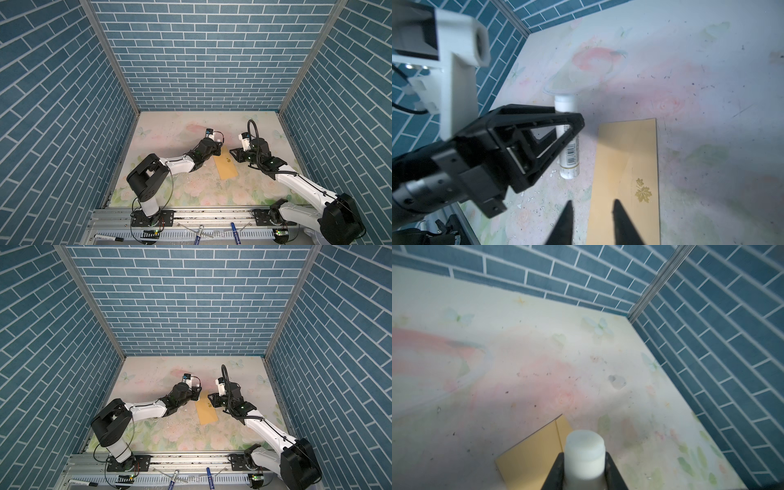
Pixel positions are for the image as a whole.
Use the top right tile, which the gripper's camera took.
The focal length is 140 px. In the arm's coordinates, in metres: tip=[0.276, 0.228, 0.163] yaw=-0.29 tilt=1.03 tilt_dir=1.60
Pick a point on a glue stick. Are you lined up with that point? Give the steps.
Glue stick: pixel (569, 152)
Where the gripper would land if it went straight down: (636, 206)
Error right in the picture: about -0.040 m
Error up in the picture: about 0.051 m
Picture right, in the arm's axes = (cos(yaw), sin(yaw)) = (cos(-0.29), sin(-0.29)) = (0.958, -0.286)
Picture up, in the arm's axes = (-sin(yaw), cos(yaw)) = (0.286, 0.958)
Move = error right * picture right + error up * picture up = -0.040 * (0.958, -0.286) + 0.051 * (0.286, 0.958) = (-0.024, 0.060) m
Goal = tip + move = (0.276, 0.228) + (-0.024, 0.060) = (0.252, 0.288) m
Length of the move = sqrt((-0.024)^2 + 0.060^2) = 0.065 m
Lined up (within 0.02 m)? 0.065 >= 0.02, so no
